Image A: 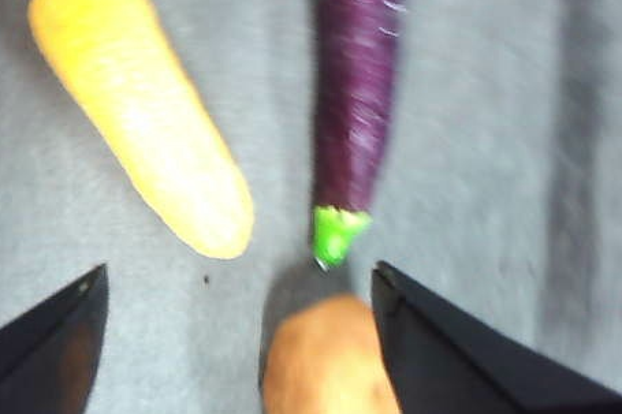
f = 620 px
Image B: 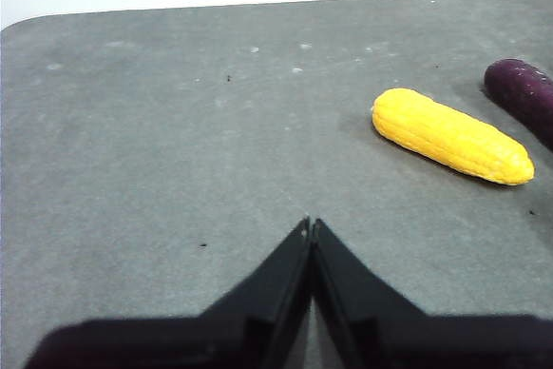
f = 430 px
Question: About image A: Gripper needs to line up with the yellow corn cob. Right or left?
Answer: Left.

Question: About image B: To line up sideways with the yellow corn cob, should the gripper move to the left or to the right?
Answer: Right.

